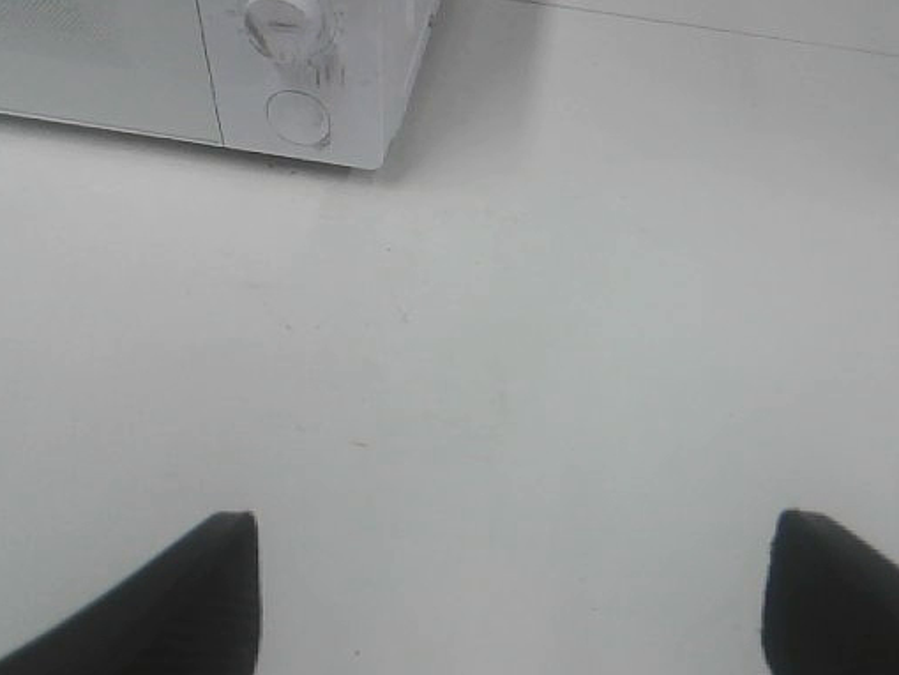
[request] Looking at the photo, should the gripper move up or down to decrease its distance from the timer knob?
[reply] up
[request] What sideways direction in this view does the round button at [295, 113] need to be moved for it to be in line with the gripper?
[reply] right
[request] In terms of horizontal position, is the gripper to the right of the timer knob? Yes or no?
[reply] yes
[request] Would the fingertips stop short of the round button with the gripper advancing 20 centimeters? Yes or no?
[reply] yes
